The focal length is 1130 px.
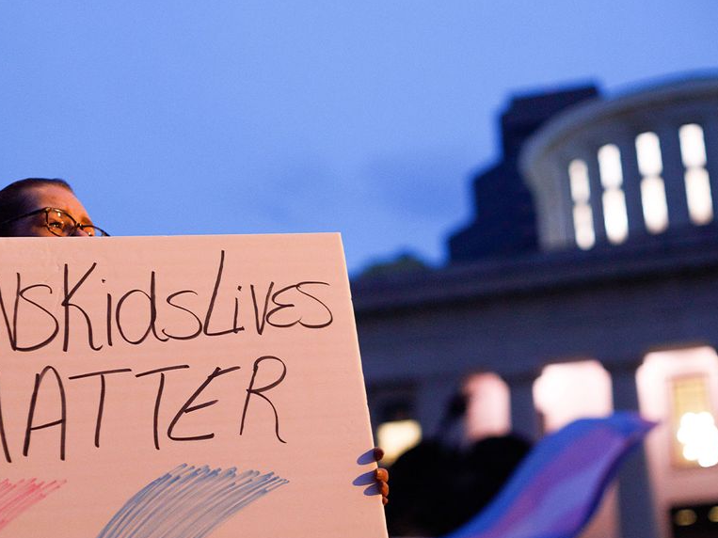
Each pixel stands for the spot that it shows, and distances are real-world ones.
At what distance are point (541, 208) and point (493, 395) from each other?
603 inches

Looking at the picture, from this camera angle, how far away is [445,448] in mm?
31578

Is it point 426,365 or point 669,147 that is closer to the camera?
point 426,365

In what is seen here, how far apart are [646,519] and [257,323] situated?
31.0 meters

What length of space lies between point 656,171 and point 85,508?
42.7 metres

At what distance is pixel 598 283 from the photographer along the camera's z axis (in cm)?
3367

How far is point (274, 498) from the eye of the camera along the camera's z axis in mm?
2799

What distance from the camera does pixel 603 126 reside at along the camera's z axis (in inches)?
1742

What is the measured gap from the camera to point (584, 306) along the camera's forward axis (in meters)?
34.0

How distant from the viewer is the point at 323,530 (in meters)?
2.81

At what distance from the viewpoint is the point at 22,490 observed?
8.55ft

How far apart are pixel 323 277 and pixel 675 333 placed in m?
31.3

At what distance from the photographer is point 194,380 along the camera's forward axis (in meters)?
2.85

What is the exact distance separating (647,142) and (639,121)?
850 millimetres

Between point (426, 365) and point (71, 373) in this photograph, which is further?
point (426, 365)

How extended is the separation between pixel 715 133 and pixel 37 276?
1683 inches

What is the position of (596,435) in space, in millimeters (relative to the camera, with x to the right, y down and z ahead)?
(3869, 2722, 18756)

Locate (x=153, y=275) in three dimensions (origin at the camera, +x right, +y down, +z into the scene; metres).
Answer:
(-0.54, 0.02, 2.97)

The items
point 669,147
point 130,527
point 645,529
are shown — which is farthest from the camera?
point 669,147

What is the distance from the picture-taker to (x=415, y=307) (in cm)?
3490

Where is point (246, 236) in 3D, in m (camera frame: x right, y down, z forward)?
(-0.31, -0.09, 3.10)

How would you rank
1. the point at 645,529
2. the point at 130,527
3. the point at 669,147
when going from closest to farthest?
the point at 130,527 < the point at 645,529 < the point at 669,147

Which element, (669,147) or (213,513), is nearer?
(213,513)
